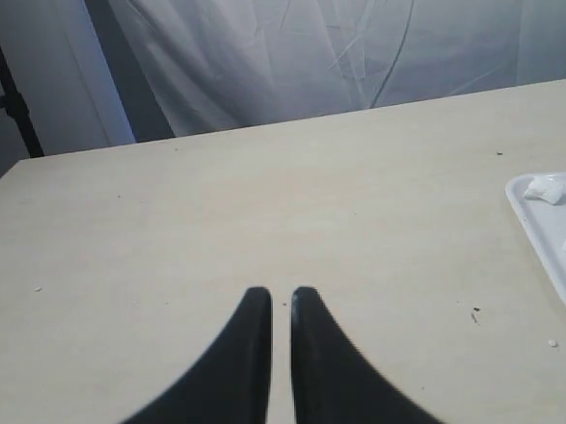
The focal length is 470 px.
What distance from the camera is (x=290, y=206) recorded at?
1.628 ft

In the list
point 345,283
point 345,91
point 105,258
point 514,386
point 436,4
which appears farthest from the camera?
point 345,91

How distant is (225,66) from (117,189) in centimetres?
35.1

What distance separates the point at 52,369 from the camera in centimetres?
35.8

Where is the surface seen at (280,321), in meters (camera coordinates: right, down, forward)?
(-0.002, 0.083, 0.364)

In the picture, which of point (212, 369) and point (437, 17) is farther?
point (437, 17)

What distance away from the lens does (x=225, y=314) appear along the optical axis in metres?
0.378

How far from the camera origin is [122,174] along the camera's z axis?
0.623 meters

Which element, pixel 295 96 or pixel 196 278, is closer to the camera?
pixel 196 278

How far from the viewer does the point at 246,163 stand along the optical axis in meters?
0.597

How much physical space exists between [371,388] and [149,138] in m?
0.992

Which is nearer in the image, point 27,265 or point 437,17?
point 27,265

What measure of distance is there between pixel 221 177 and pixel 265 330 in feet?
1.596

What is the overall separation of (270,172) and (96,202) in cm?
21.0

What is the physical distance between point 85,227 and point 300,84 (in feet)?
1.489

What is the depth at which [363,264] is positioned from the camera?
1.323 feet

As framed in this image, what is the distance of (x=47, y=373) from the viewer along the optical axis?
35.6 centimetres

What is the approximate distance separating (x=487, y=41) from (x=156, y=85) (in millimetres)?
601

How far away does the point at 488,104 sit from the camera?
635 mm

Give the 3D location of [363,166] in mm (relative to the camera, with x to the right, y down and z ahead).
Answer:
(92, -53, 545)

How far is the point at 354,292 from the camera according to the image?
37.7cm

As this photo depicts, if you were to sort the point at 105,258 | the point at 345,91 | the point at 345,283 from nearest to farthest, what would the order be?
the point at 345,283
the point at 105,258
the point at 345,91

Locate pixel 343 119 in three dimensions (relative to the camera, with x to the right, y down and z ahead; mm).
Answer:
(86, -130, 664)
